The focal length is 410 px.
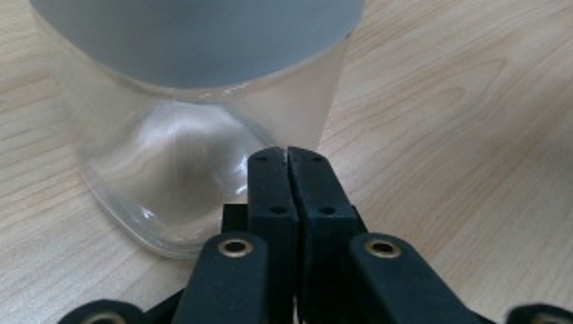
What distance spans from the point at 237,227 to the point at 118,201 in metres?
0.131

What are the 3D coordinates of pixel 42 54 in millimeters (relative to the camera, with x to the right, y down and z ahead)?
(-170, -75, 270)

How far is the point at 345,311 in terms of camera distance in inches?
3.20

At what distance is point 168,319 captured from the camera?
0.067 metres

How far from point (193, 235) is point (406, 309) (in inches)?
6.03

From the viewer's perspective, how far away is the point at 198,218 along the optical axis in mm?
205

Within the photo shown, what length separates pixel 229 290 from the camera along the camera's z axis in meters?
0.065

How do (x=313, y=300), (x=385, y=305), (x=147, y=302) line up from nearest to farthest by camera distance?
(x=385, y=305)
(x=313, y=300)
(x=147, y=302)

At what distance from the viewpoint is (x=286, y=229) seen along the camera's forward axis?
0.281 ft

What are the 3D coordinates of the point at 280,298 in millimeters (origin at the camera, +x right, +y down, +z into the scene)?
(-1, 29, 87)

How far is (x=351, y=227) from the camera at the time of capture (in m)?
0.086

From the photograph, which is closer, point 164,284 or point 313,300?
point 313,300

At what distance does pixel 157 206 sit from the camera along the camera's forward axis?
0.205 meters

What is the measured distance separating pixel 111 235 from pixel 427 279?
0.166 m

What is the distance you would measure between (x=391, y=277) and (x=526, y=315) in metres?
0.019

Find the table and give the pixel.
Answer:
(507, 122)

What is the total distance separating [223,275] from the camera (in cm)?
6.9

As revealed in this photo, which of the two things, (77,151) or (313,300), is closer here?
(313,300)
